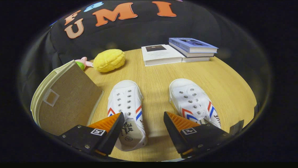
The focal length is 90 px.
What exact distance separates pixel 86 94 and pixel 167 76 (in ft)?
0.880

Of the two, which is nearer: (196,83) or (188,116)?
(188,116)

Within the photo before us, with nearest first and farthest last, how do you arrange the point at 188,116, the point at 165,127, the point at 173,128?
the point at 173,128 < the point at 188,116 < the point at 165,127

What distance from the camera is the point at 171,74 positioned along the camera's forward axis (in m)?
0.301

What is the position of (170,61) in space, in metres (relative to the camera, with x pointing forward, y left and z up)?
(0.357, -0.096, 0.113)

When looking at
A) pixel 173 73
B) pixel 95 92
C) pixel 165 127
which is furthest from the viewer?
pixel 173 73

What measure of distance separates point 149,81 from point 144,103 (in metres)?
0.097

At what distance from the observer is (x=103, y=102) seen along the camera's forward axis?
0.797 ft

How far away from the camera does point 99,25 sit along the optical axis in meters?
0.483

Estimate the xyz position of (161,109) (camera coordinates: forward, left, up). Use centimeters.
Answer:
(20.5, -3.0, -7.2)

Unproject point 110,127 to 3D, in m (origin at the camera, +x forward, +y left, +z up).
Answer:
(0.087, 0.046, -0.061)

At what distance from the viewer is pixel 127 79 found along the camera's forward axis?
1.037 feet

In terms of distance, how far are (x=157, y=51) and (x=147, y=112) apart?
1.171 ft

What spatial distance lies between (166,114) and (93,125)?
0.375ft

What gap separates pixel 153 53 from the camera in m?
0.412

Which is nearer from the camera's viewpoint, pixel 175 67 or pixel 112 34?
pixel 175 67

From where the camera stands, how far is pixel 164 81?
28.0 cm

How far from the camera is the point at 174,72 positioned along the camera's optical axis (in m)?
0.306

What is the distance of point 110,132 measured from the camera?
0.075 m

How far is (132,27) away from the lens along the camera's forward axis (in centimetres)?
55.9

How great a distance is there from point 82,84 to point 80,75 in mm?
28

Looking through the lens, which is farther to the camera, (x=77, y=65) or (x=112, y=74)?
(x=112, y=74)
